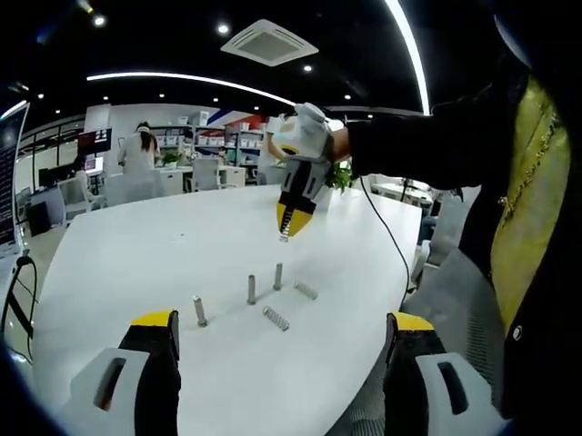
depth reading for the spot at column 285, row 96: 432.1 cm
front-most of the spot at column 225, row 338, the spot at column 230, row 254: the spot at column 225, row 338
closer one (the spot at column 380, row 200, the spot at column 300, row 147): the spot at column 300, row 147
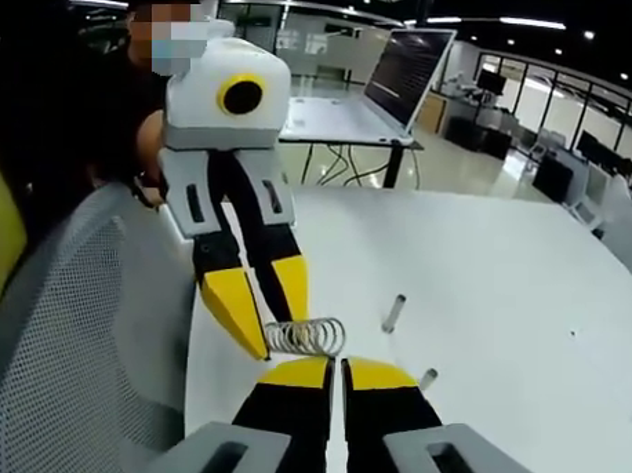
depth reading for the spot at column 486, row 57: 448.0 cm
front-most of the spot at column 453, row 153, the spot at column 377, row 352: the spot at column 377, row 352
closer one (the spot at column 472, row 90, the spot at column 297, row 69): the spot at column 472, row 90
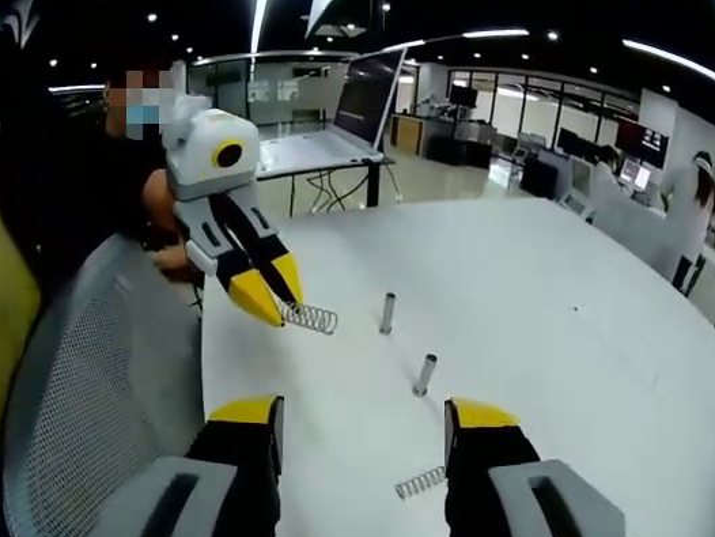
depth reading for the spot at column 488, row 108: 490.6 cm
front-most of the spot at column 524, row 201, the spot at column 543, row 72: the spot at column 524, row 201
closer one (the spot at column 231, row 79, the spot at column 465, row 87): the spot at column 465, row 87
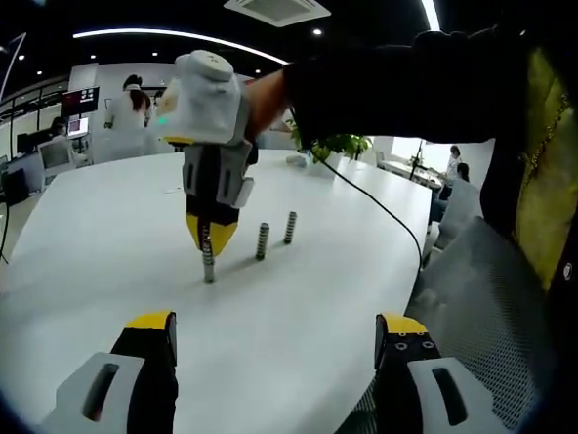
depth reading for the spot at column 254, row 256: 31.7 cm
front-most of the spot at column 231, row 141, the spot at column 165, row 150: the spot at column 231, row 141
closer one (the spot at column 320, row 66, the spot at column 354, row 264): the spot at column 320, row 66
